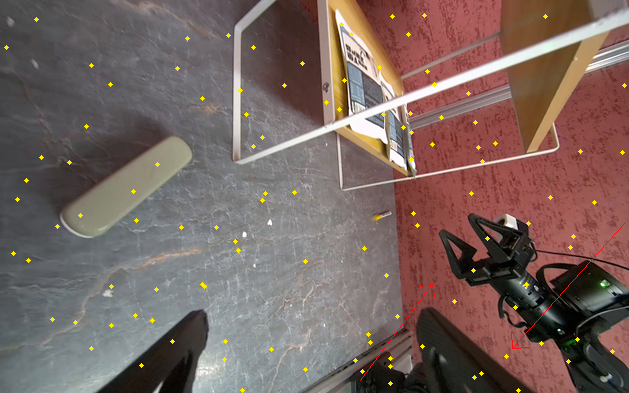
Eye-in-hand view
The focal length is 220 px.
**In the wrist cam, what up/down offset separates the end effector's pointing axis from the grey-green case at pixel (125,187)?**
Up: 1.3 cm.

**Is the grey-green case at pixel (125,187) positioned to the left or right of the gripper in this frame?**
Left.

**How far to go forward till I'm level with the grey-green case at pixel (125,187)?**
9.8 cm.

